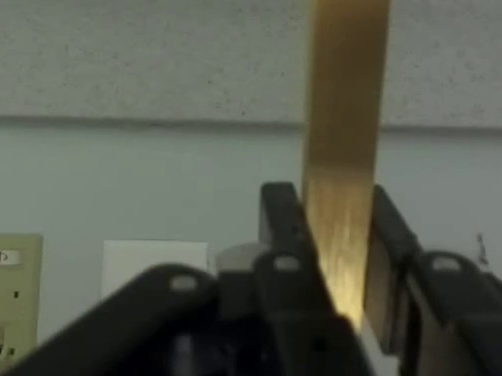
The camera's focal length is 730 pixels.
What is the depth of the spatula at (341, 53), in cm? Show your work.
Physical size ≈ 1.3 cm
Endpoints: (310, 52), (384, 55)
Size in the image = √((384 − 310)² + (55 − 52)²) = 74 px
Depth = focal length × physical size ÷ size in the image = 730 × 1.3 ÷ 74 = 12.8 cm
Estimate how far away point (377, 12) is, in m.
0.127
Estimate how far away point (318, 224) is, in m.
0.147
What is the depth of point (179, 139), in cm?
51.6
